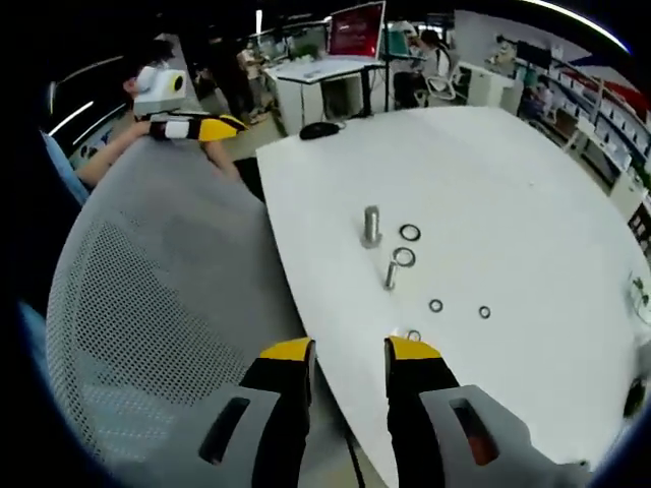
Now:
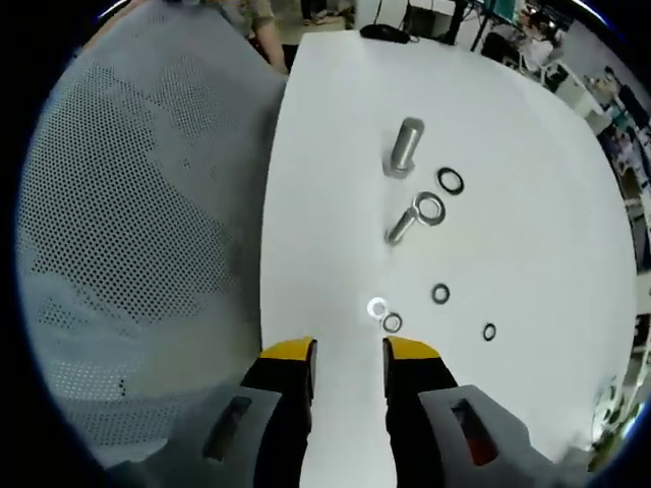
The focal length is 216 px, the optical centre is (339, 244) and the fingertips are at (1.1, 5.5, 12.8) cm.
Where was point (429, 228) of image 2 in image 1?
[409, 269]
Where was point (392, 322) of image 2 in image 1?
[413, 337]
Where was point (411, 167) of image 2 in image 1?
[380, 236]
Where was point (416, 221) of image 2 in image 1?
[397, 268]
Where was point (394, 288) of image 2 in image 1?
[401, 315]
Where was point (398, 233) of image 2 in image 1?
[390, 280]
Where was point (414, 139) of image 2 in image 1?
[376, 220]
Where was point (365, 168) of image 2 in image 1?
[351, 249]
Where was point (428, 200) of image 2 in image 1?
[401, 253]
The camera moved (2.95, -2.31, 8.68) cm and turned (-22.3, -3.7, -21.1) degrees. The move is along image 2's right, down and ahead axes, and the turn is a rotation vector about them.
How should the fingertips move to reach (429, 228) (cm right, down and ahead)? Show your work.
Match in image 1: (409, 269)
Lens distortion: too large to triangulate
Depth by eye ≈ 19.7 cm
Right of the camera ≈ 8.8 cm
Down from the camera ≈ -1.6 cm
Offset = (right, down, depth) − fingertips = (8.8, -1.6, 19.7) − (1.1, 5.5, 12.8) = (7.7, -7.1, 6.9) cm
Is that point where the fingertips would close? no
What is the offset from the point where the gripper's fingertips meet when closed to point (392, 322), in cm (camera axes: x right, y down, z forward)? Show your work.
Match in image 1: (413, 337)
Lens distortion: too large to triangulate
Depth by eye ≈ 17.6 cm
Right of the camera ≈ 4.6 cm
Down from the camera ≈ 6.9 cm
Offset = (right, down, depth) − fingertips = (4.6, 6.9, 17.6) − (1.1, 5.5, 12.8) = (3.5, 1.4, 4.8) cm
Is that point where the fingertips would close? no
